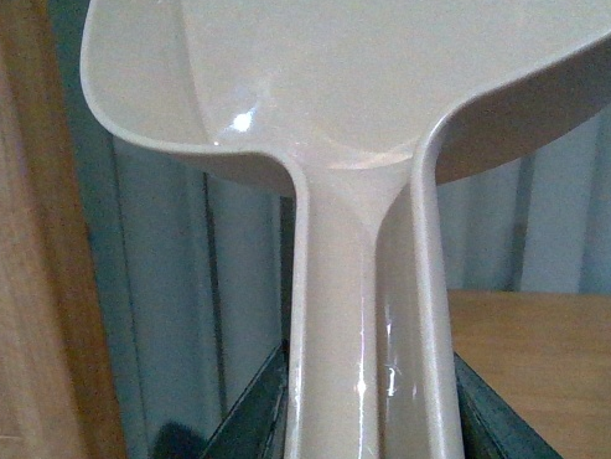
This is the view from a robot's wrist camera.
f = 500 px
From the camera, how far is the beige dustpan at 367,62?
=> Its depth is about 19.2 cm.
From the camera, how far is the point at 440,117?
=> Its depth is about 9.6 cm.
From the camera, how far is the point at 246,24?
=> Its depth is about 22.2 cm.
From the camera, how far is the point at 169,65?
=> Its depth is about 21.6 cm.
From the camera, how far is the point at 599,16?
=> Its depth is about 16.1 cm.
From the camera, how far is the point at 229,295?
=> Its depth is about 83.0 cm.
